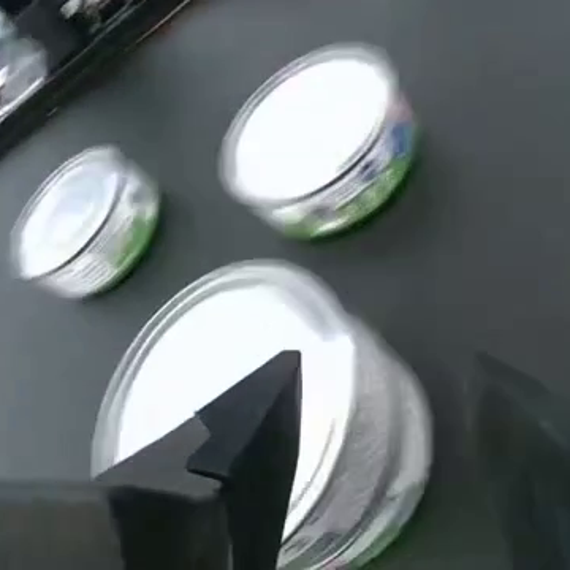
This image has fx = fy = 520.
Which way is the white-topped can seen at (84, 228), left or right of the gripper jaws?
left
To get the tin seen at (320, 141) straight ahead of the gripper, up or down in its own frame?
up
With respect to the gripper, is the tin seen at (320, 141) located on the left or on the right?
left
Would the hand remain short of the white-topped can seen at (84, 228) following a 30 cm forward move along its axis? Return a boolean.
false
